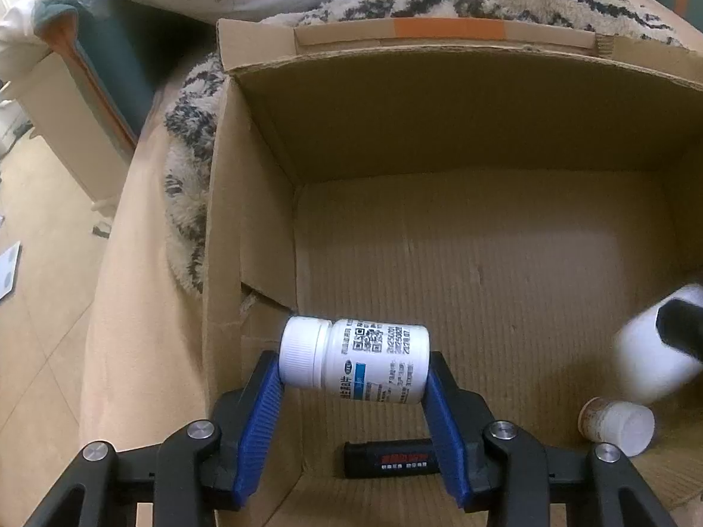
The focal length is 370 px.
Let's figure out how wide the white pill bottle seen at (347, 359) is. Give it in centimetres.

Approx. 2.5 centimetres

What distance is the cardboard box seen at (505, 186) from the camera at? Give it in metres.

Approx. 0.216 metres

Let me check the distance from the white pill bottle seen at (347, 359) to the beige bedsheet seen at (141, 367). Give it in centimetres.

Approx. 19.3 centimetres

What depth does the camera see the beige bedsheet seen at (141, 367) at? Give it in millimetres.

Approx. 222 millimetres

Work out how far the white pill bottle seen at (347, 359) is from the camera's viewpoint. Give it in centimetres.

Approx. 10.5 centimetres

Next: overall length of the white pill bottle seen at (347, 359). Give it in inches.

Approx. 1.7 inches

